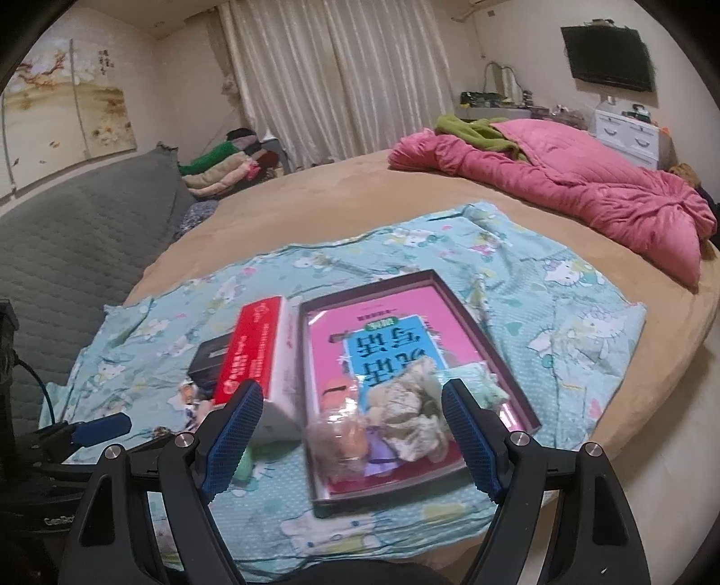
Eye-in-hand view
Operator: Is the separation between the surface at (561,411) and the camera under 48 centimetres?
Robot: yes
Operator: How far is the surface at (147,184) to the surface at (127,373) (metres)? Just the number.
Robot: 1.266
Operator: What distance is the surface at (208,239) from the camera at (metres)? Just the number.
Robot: 0.968
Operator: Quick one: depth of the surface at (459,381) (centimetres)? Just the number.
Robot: 10.7
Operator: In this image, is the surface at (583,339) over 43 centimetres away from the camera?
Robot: no
